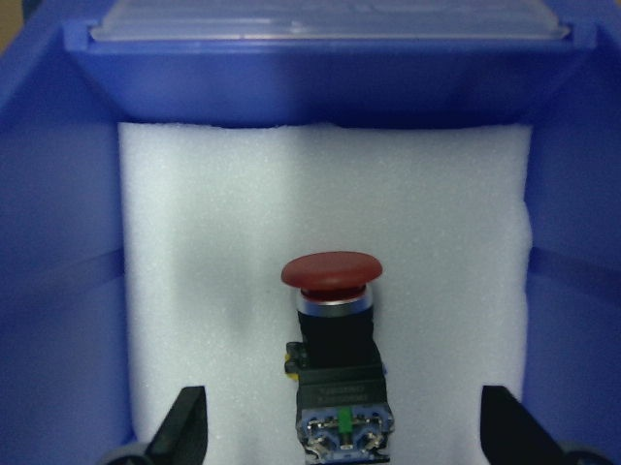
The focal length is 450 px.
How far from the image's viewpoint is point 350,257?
0.173m

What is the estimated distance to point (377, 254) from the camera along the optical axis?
0.642 feet

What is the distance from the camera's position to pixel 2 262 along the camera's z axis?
0.445ft

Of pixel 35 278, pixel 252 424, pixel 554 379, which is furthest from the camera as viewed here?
pixel 252 424

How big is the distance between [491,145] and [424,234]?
0.047 m

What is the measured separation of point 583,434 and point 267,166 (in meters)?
0.160

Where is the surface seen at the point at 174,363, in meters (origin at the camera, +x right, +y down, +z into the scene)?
(-0.063, 0.059, 0.200)

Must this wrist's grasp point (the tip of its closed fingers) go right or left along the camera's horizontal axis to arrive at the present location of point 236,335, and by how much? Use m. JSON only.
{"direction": "left", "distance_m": 0.047}

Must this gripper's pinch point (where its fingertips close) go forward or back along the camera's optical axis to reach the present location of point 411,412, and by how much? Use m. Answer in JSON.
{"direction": "forward", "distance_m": 0.042}

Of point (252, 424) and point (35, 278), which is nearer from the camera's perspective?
point (35, 278)

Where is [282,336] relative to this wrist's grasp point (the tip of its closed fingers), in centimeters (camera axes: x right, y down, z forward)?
(-2.6, -1.2, 3.9)

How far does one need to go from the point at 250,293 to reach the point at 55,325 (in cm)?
7.5

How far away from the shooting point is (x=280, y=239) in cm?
19.5

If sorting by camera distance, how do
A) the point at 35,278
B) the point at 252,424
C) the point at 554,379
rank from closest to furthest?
the point at 35,278 → the point at 554,379 → the point at 252,424

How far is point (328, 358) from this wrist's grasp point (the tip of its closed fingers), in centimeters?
1.4

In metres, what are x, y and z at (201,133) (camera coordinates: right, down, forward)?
(-0.048, -0.042, 0.190)

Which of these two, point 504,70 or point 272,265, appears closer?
point 504,70

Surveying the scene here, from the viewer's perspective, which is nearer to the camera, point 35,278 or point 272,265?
point 35,278

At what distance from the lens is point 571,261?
0.568 ft

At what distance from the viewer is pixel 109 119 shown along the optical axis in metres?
0.185

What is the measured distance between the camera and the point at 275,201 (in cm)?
19.3

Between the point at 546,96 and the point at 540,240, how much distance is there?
0.059m

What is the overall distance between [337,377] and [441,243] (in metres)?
0.074

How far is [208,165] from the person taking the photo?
191 millimetres

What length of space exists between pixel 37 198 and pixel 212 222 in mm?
66

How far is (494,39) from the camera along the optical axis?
6.17 inches

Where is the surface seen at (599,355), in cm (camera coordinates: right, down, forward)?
(10.2, 4.4, 16.0)
